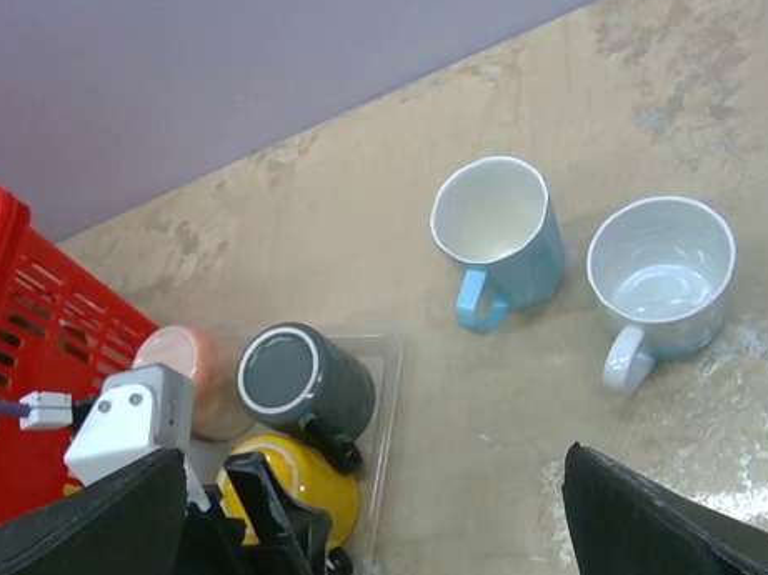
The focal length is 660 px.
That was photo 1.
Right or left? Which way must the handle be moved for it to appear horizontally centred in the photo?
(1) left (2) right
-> 1
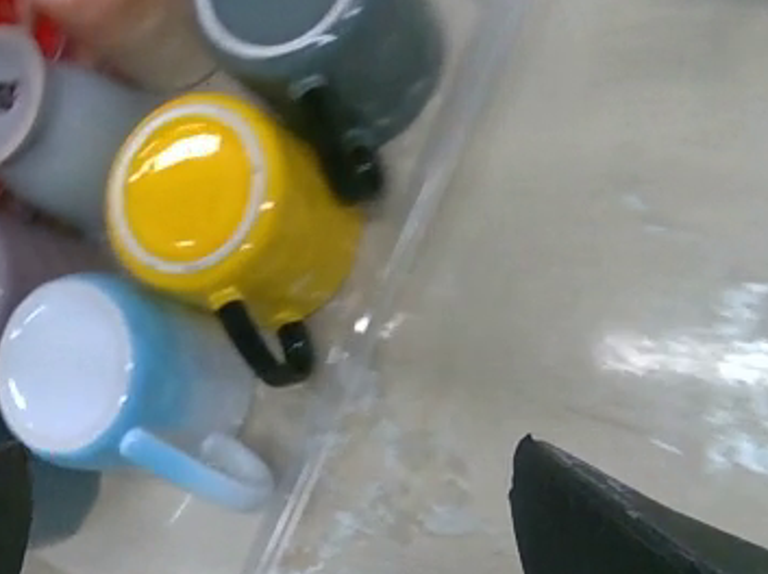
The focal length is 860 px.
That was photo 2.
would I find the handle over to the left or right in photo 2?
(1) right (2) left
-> 2
